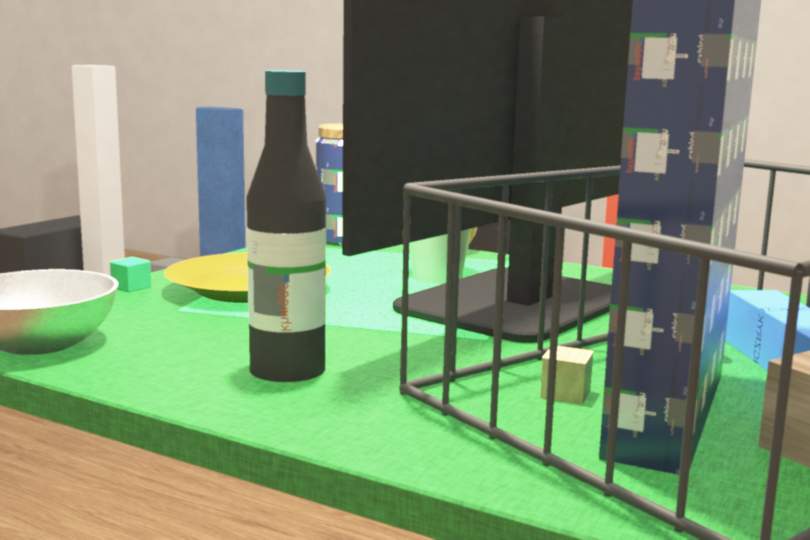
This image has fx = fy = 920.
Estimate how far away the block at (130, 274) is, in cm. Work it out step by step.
Physical size: about 3.4 cm
Edges: (129, 257), (132, 290)
Size in the image = sqrt((132 - 129)^2 + (290 - 257)^2) = 33 px
Distance from the camera = focal length * physical size / size in the image = 920 * 3.4 / 33 = 94.8 cm
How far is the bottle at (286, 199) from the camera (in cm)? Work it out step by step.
Physical size: about 23.1 cm
Edges: (286, 71), (286, 381)
Size in the image = 381 - 71 = 310 px
Distance from the camera = focal length * physical size / size in the image = 920 * 23.1 / 310 = 68.6 cm
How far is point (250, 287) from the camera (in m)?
0.700
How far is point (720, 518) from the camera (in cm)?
50.8
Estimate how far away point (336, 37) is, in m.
3.837
